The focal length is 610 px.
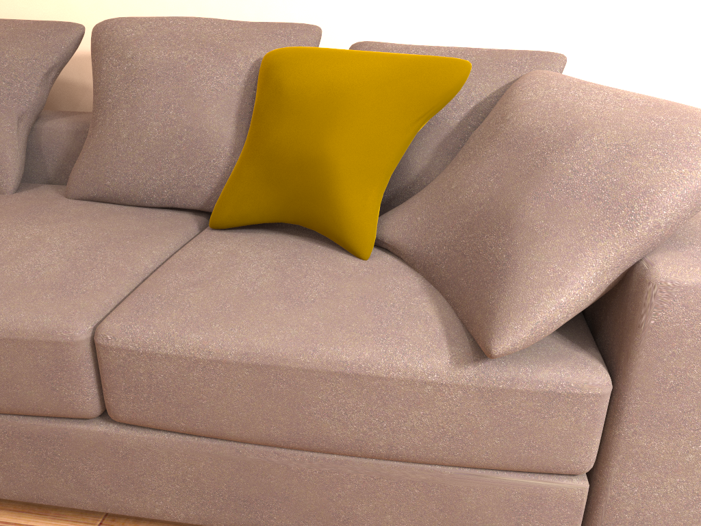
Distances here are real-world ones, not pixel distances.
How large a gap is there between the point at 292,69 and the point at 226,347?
32.0 inches

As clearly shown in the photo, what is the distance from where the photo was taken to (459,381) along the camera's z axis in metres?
1.13

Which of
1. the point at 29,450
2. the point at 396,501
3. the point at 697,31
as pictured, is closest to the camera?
the point at 396,501

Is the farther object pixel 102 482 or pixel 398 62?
pixel 398 62

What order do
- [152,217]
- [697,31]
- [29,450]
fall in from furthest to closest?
[697,31] → [152,217] → [29,450]

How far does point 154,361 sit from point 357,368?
0.41 meters

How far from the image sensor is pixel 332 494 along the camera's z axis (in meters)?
1.29

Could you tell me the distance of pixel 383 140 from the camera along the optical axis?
149 centimetres

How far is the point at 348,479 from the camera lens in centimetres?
127

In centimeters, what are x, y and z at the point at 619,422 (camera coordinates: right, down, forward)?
(50, 30, 113)

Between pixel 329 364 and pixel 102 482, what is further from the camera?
pixel 102 482

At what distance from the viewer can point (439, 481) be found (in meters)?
1.23

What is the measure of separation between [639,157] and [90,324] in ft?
3.66

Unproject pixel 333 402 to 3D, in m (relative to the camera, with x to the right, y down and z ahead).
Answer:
(-0.03, 0.27, 1.18)

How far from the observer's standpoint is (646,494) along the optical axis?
1176 mm

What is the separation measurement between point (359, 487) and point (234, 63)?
4.11 ft

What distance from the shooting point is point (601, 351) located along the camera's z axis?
122 centimetres

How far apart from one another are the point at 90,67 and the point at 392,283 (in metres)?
1.83

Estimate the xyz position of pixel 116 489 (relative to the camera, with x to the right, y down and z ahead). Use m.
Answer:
(-0.53, 0.51, 1.37)

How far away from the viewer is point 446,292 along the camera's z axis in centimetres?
131

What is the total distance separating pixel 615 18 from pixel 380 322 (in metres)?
1.61

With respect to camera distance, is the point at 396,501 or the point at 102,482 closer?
the point at 396,501

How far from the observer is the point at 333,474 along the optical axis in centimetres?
127
